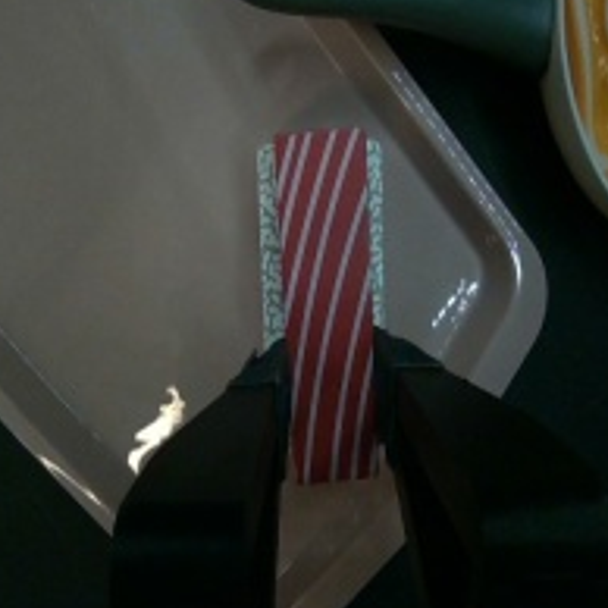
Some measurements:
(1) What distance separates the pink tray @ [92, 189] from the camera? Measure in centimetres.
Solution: About 16.7 centimetres
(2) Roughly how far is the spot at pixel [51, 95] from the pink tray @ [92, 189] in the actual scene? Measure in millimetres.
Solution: About 27 millimetres
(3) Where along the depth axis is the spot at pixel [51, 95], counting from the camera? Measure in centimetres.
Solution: About 16.5 centimetres
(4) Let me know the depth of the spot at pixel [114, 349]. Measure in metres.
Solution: About 0.172 metres
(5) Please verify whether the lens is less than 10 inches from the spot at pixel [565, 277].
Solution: Yes
